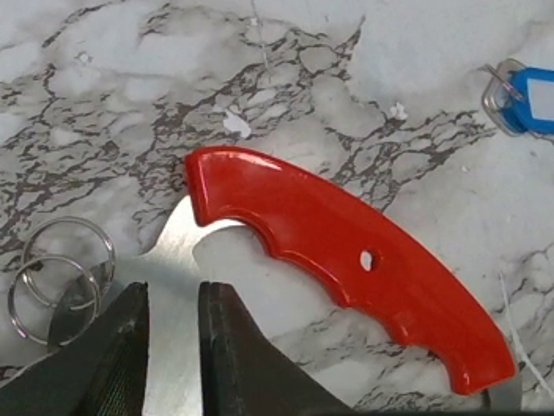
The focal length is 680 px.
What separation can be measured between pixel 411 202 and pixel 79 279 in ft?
0.342

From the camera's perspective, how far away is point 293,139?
20.2 centimetres

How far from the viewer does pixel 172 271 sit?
0.180m

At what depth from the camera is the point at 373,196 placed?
21.0 cm

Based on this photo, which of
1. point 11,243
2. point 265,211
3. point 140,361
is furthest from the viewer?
point 265,211

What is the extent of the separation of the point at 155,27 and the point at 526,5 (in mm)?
137

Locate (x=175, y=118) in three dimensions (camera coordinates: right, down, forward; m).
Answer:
(-0.028, -0.025, 0.187)

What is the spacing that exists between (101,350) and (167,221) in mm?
84

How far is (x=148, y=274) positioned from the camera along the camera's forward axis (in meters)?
0.177

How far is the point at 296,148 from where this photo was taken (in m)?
0.201

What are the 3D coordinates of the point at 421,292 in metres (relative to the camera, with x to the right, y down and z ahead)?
(0.042, 0.025, 0.205)

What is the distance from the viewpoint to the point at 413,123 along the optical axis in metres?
0.221

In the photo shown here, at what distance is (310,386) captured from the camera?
0.290 ft

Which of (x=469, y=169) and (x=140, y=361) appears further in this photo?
(x=469, y=169)

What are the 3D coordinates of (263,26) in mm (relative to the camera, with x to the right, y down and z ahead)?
(-4, -54, 203)

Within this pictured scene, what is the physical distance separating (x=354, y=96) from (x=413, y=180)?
0.032 metres

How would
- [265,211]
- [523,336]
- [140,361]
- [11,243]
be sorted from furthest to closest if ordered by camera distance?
[523,336] > [265,211] > [11,243] > [140,361]

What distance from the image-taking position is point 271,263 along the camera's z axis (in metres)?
0.192

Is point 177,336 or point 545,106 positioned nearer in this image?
point 177,336

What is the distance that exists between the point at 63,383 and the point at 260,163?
112 millimetres

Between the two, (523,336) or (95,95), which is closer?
(95,95)

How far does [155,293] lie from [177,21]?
7.7 centimetres

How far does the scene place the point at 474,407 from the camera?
21.3cm
